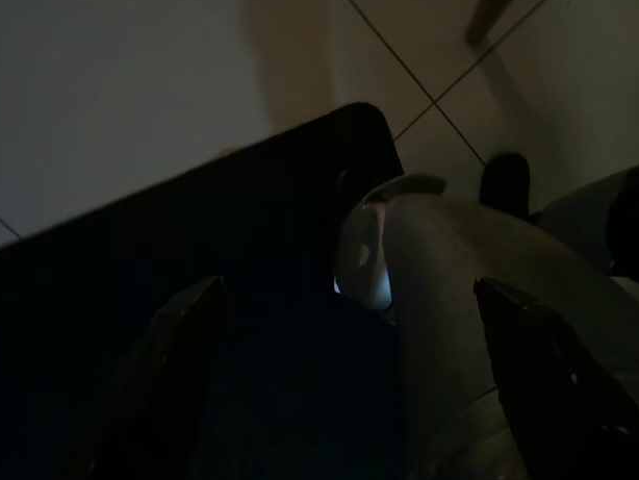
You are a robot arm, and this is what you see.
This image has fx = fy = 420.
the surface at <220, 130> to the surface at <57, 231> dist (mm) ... 264
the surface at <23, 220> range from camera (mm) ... 557
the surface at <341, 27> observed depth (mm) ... 560
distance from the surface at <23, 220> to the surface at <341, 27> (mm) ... 509
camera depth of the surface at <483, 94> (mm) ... 600
